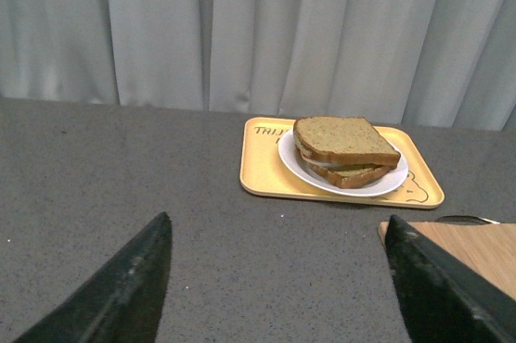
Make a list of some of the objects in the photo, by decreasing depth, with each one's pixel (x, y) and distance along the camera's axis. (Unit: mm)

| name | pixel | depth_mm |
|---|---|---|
| white plate | [290, 156] | 598 |
| yellow tray | [263, 172] | 592 |
| sandwich | [346, 152] | 531 |

